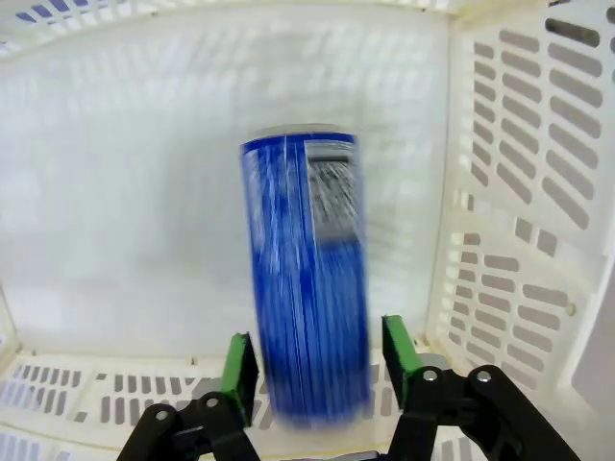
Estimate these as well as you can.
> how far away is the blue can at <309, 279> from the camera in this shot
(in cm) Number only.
12.6
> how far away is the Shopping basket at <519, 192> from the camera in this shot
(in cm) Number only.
14.7
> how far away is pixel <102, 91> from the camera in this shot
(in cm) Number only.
16.9
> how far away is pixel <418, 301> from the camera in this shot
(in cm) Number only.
24.7
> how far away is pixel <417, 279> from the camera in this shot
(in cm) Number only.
24.2
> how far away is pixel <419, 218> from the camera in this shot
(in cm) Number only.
22.9
